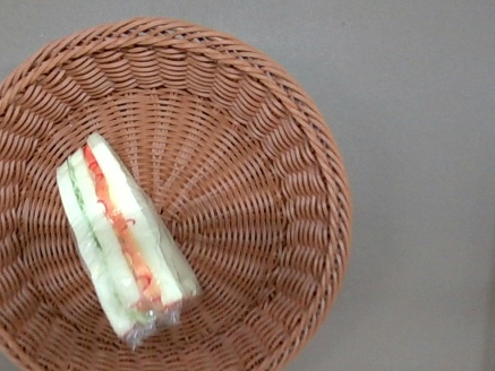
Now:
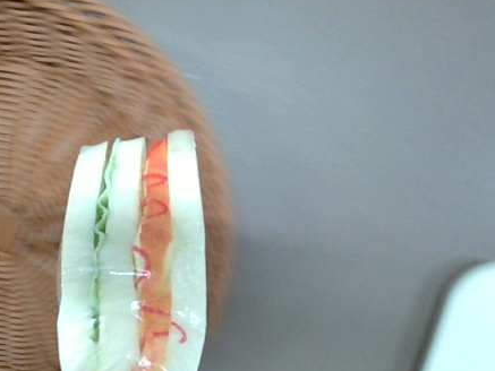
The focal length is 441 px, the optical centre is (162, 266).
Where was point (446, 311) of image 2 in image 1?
out of view
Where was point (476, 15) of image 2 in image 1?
out of view
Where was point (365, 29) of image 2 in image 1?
out of view
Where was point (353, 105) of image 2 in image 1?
[411, 48]
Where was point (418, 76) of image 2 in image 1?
[462, 6]
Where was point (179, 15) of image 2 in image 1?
[249, 17]
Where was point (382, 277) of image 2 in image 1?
[467, 185]
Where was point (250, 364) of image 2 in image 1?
[371, 288]
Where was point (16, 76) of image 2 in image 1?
[132, 105]
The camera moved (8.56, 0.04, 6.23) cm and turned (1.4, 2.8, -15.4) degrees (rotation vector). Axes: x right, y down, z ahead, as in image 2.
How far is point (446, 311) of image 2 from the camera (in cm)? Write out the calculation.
Match in image 1: out of view, so can't triangulate
Depth ≈ 31.4 cm
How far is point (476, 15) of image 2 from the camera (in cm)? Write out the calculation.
Match in image 1: out of view, so can't triangulate
Depth ≈ 27.2 cm
